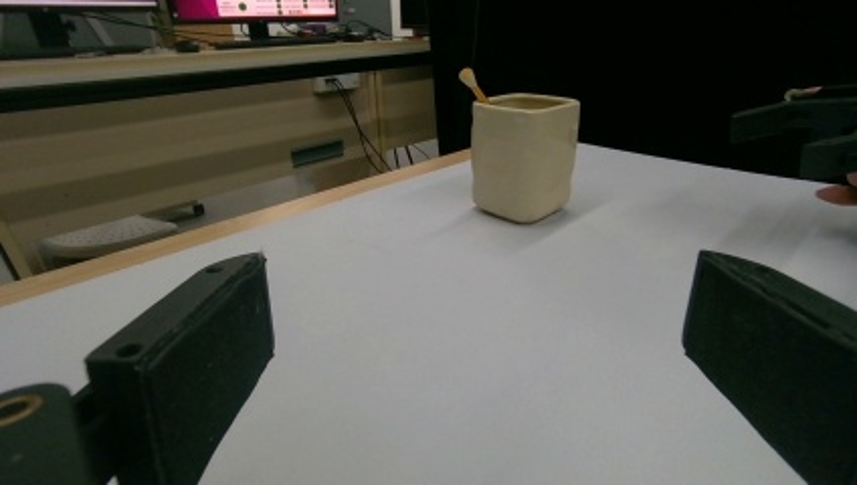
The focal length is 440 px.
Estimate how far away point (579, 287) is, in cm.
31.9
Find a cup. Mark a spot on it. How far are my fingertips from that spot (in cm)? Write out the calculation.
Where the fingertips would meet: at (466, 271), depth ≈ 11.4 cm
Cup: at (524, 124), depth ≈ 37.3 cm
Forward = object depth - fingertip depth = 37.3 - 11.4 = 25.9 cm
Right of the fingertips ≈ 7.1 cm
Down from the fingertips ≈ -10.8 cm
Distance = √(forward² + right² + down²) = √(25.9² + 7.1² + (-10.8)²) = 28.9 cm
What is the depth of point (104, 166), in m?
1.191
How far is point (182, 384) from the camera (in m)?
0.064
